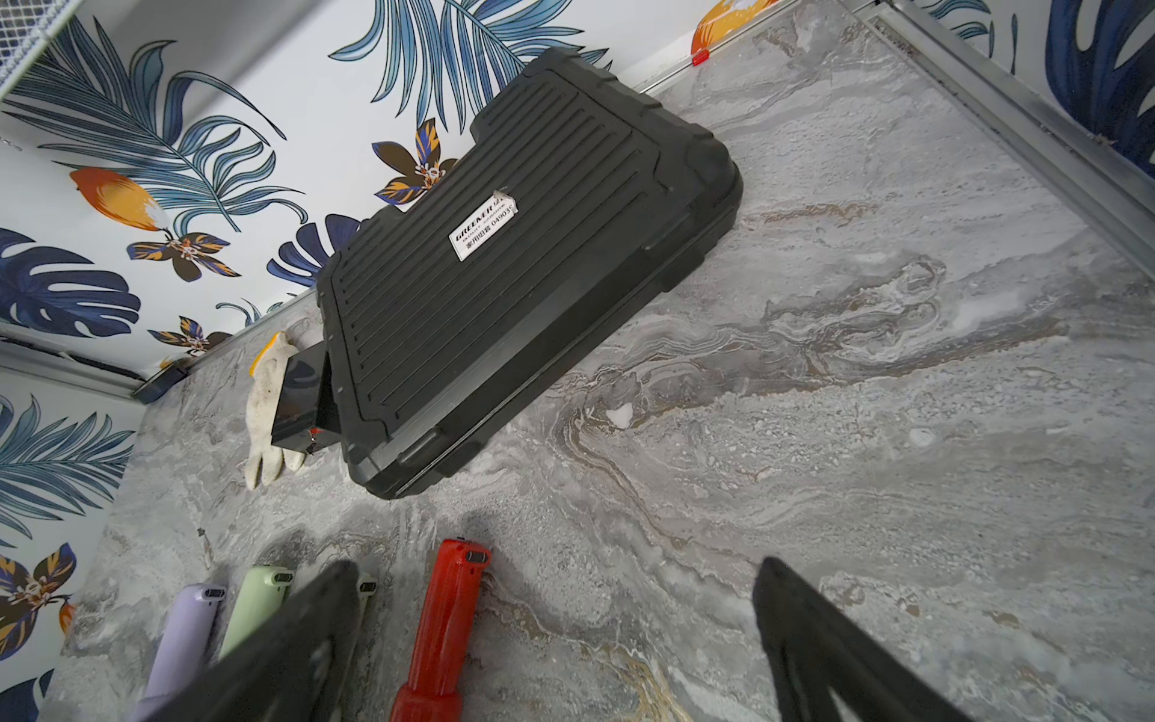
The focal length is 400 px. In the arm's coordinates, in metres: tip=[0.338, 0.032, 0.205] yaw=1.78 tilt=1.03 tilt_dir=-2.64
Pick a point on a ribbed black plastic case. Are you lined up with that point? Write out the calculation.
Ribbed black plastic case: pixel (451, 337)
Where the gripper would land, going straight down: (694, 588)
Offset right in the picture ~ -0.149 m
Offset up in the picture ~ 0.160 m
Picture right, in the arm's axes = (cos(yaw), sin(yaw)) = (cos(1.78), sin(1.78)) = (-0.208, 0.978)
Picture up, in the arm's axes = (-sin(yaw), cos(yaw)) = (-0.978, -0.208)
Move = offset right * picture right + offset up * picture up = -0.149 * (-0.208, 0.978) + 0.160 * (-0.978, -0.208) = (-0.125, -0.179) m
Target = tip + move = (0.338, 0.032) + (-0.125, -0.179) = (0.213, -0.147) m
Length of the move = sqrt((-0.125)**2 + (-0.179)**2) = 0.218 m
Lined up (within 0.02 m)? 0.218 >= 0.02, so no
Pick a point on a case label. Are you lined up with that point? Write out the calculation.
Case label: pixel (491, 216)
Where the gripper would land, going straight down: (694, 588)
Offset right in the picture ~ -0.120 m
Offset up in the picture ~ 0.265 m
Picture right, in the arm's axes = (cos(yaw), sin(yaw)) = (cos(1.78), sin(1.78)) = (-0.208, 0.978)
Picture up, in the arm's axes = (-sin(yaw), cos(yaw)) = (-0.978, -0.208)
Move = offset right * picture right + offset up * picture up = -0.120 * (-0.208, 0.978) + 0.265 * (-0.978, -0.208) = (-0.234, -0.172) m
Target = tip + move = (0.338, 0.032) + (-0.234, -0.172) = (0.104, -0.140) m
Length of the move = sqrt((-0.234)**2 + (-0.172)**2) = 0.290 m
Lined up (within 0.02 m)? 0.290 >= 0.02, so no
